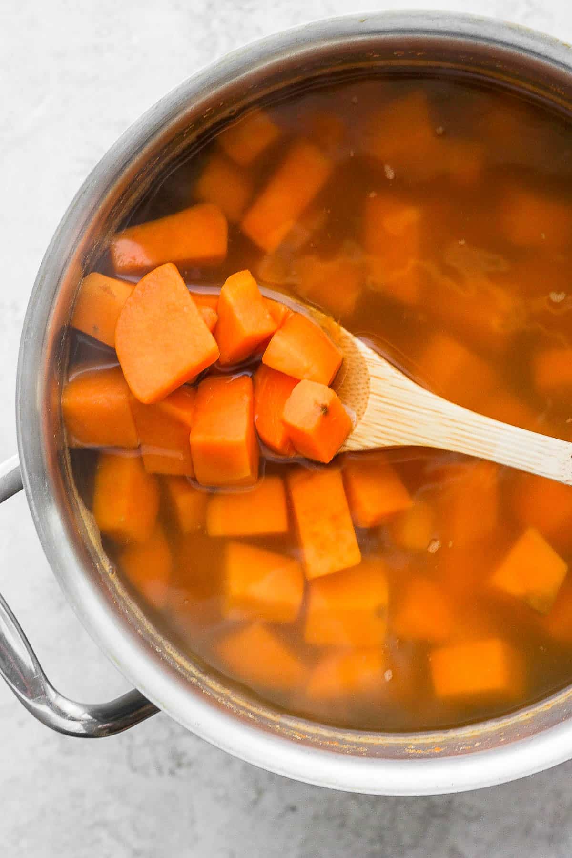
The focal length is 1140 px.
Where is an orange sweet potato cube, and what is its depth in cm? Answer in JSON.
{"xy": [161, 336], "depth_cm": 33.9}
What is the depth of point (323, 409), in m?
0.343
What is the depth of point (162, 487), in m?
0.360
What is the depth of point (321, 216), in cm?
35.6
